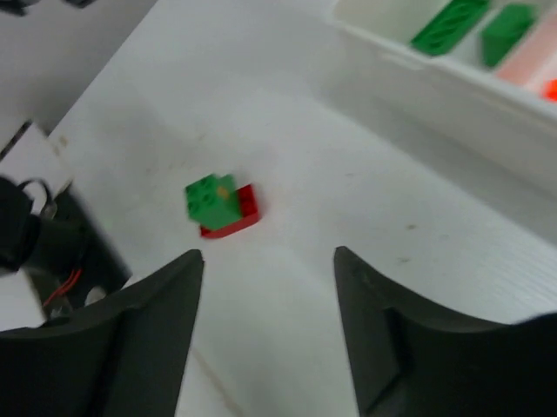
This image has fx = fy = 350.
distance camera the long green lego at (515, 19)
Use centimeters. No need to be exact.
25

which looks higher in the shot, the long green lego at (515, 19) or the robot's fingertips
the long green lego at (515, 19)

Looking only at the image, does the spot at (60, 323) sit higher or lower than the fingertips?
lower

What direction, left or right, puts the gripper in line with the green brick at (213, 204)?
left

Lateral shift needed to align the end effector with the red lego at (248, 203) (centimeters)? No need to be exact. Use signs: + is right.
-2

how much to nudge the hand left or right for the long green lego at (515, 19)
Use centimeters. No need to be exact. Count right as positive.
18

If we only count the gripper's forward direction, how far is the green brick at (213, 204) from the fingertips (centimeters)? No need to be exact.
10

